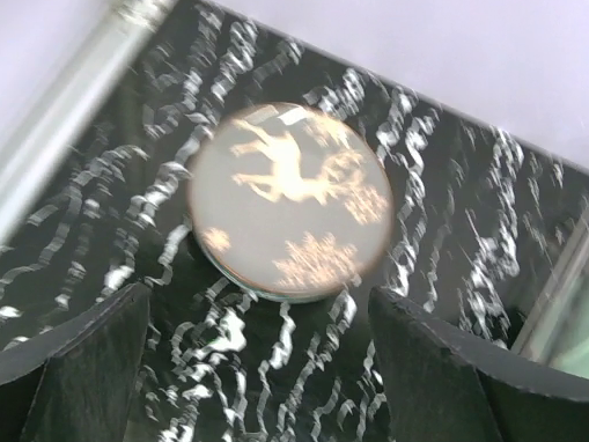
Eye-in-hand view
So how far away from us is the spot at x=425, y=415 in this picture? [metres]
0.100 m
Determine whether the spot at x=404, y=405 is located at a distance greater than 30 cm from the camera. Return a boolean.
false
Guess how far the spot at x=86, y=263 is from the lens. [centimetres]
42.9 cm
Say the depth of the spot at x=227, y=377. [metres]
0.419 m
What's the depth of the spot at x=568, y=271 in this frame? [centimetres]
59.1 cm
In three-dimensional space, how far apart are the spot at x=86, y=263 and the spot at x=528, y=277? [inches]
20.2 in
